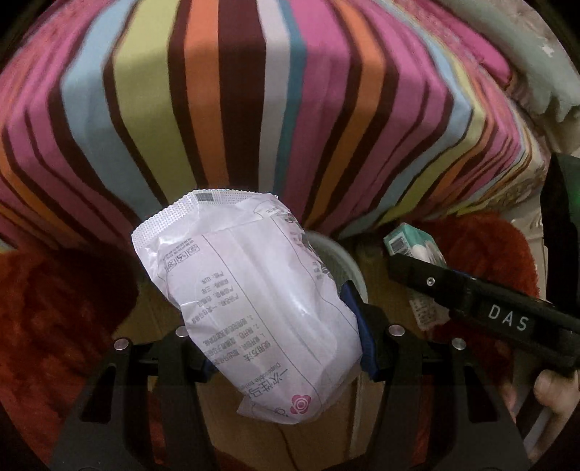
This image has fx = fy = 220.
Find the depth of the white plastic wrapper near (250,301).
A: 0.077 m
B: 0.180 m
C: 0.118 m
A

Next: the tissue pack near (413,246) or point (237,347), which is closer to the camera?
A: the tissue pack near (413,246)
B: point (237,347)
B

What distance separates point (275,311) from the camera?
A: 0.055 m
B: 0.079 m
B

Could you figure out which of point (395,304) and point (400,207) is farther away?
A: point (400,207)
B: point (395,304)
B

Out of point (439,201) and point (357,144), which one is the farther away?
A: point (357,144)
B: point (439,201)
B

